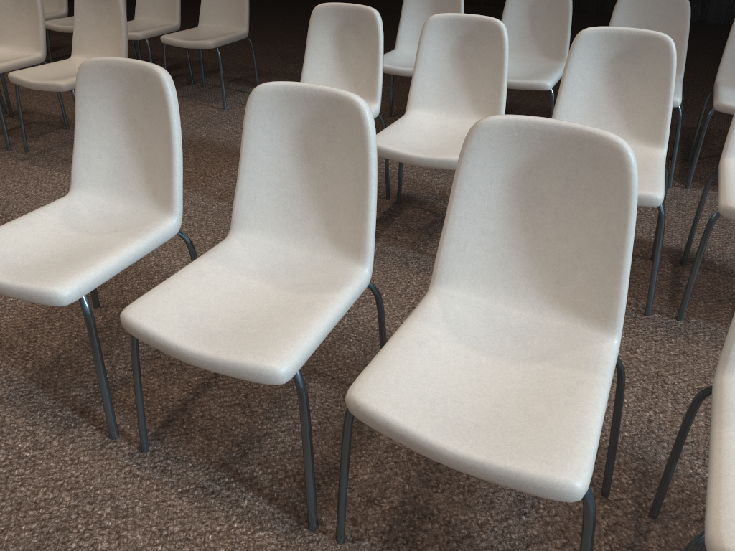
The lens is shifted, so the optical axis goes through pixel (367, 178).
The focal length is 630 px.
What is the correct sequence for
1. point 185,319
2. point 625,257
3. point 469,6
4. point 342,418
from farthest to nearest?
point 469,6, point 342,418, point 185,319, point 625,257

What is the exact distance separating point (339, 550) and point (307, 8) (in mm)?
7799

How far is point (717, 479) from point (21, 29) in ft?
13.6

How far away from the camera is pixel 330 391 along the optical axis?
1.85 metres

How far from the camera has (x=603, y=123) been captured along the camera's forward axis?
8.03ft

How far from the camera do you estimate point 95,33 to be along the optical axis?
3.62 m

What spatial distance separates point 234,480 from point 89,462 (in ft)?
1.26

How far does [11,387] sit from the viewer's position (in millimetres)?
1855

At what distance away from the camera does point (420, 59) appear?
2.70 m

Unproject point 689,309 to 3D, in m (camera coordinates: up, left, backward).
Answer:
(-0.47, -1.14, -2.23)

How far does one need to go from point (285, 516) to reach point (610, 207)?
40.2 inches

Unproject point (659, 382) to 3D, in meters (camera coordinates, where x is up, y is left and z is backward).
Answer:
(-0.61, -0.88, -1.89)

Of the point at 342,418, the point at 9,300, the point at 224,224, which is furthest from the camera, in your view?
the point at 224,224

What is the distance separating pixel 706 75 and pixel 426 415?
16.9 feet

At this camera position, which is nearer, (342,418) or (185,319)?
(185,319)

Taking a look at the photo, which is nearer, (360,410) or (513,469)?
(513,469)

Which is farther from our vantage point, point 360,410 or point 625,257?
point 625,257

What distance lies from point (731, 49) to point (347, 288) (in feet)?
9.04

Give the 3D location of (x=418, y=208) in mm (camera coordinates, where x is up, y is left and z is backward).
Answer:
(-141, -241, -2960)

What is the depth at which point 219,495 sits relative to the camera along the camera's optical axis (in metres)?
1.52

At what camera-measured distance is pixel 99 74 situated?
1.86 meters

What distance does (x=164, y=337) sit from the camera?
1345mm

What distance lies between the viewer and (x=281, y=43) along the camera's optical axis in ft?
20.9
